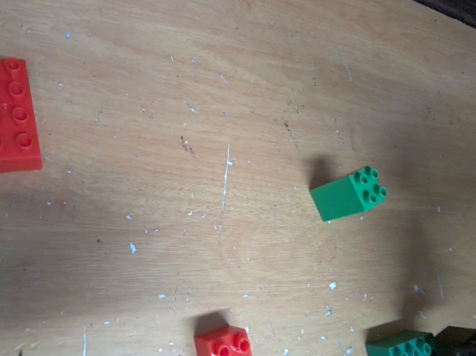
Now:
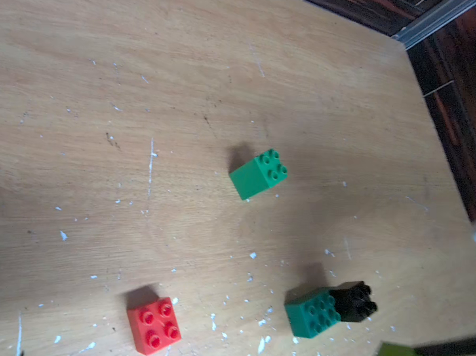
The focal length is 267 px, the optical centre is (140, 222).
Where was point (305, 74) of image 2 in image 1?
[398, 79]
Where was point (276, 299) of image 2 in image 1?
[357, 339]
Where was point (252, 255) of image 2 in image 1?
[332, 285]
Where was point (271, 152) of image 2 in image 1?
[369, 170]
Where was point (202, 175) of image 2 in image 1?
[281, 190]
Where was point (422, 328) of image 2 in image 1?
out of view
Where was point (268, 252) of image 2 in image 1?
[350, 283]
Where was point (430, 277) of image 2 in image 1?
out of view
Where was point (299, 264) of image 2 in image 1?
[384, 301]
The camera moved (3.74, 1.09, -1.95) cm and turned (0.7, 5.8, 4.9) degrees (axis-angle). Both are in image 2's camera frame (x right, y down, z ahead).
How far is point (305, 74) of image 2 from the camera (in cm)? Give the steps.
Same point in image 1: (398, 79)
Lens distortion: small, but non-square pixels can throw off triangulation
Depth by eye ≈ 40.8 cm
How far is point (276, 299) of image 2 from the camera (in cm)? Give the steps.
Same point in image 1: (357, 339)
Lens distortion: small, but non-square pixels can throw off triangulation
Depth by eye ≈ 28.0 cm
